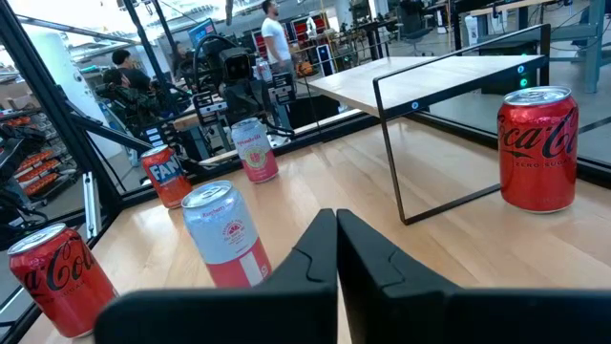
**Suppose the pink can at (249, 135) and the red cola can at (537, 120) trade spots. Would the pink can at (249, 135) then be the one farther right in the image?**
yes

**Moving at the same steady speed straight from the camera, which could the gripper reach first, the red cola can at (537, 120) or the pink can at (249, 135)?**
the red cola can

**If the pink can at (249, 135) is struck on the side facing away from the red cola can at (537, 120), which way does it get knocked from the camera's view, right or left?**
right

